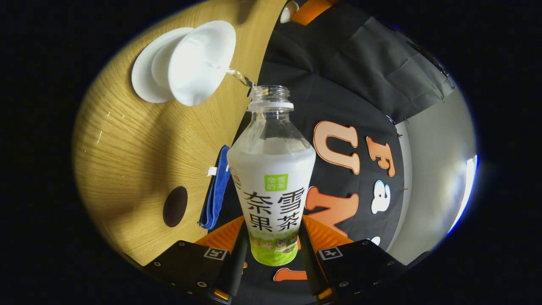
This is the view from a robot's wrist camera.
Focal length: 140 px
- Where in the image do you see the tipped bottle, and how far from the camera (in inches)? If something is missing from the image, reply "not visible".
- (271, 178), 2.6 inches
